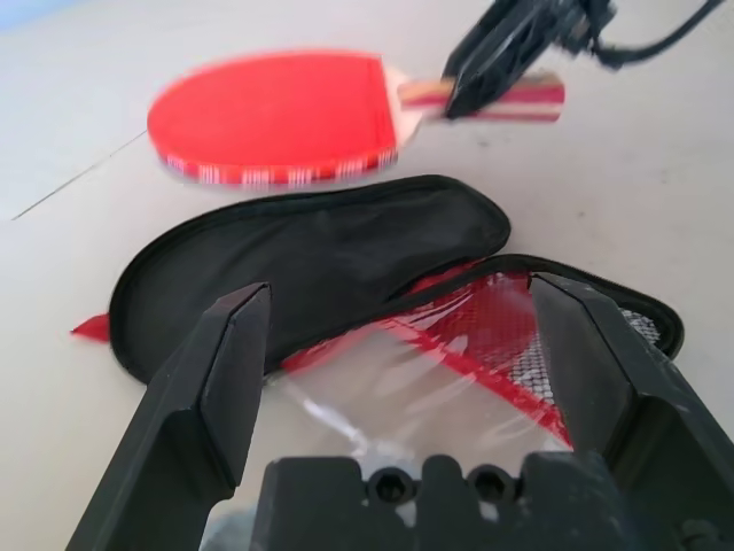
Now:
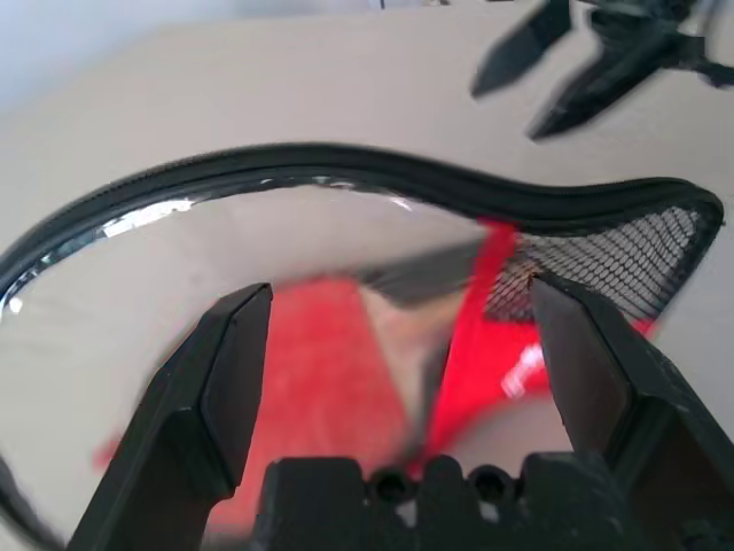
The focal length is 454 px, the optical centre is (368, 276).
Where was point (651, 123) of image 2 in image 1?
[589, 96]
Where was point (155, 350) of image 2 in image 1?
[126, 251]
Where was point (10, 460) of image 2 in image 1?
out of view
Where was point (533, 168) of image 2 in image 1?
[485, 124]
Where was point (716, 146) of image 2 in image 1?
[638, 118]
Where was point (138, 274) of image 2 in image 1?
[109, 190]
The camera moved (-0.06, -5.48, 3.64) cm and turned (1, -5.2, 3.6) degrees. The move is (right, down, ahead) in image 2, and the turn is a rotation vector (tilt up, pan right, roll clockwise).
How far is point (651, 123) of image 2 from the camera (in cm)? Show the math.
Match in image 1: (589, 96)
Lens distortion: small
Corrected for the turn = (589, 96) rotated by (-1, 5.2, -3.6) degrees = (628, 81)
Shift in y = 81 - 123 = -42 px
Pixels from centre = 81 - 276 = -195 px
Depth = (focal length * move down - pixels from centre * move ahead) / shift = (454 * (-5.48) - (-195) * 3.64) / (-42) = (-2487.92 - (-709.8)) / (-42) = -1778.12 / (-42) = 42.3 cm
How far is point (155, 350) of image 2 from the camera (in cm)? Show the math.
Match in image 1: (126, 251)
Lens distortion: small
Corrected for the turn = (126, 251) rotated by (-1, 5.2, -3.6) degrees = (176, 273)
Shift in y = 273 - 350 = -77 px
Pixels from centre = 273 - 276 = -3 px
Depth = (focal length * move down - pixels from centre * move ahead) / shift = (454 * (-5.48) - (-3) * 3.64) / (-77) = (-2487.92 - (-10.92)) / (-77) = -2477 / (-77) = 32.2 cm
